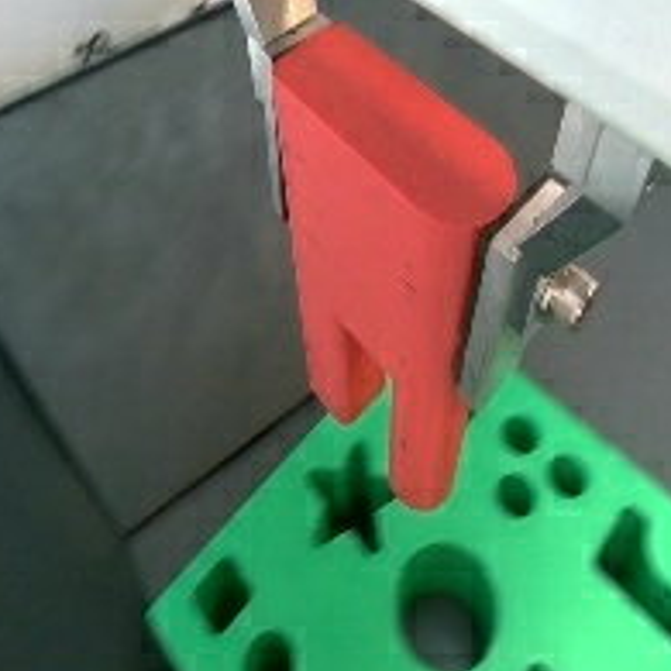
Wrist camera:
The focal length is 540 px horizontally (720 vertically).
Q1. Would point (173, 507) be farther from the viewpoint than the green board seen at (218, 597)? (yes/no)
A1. Yes

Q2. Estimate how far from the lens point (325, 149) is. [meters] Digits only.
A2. 0.13

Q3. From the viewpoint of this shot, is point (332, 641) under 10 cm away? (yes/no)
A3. No

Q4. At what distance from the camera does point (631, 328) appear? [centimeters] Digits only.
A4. 41

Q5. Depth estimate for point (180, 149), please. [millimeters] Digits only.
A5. 368

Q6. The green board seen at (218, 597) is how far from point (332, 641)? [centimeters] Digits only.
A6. 7

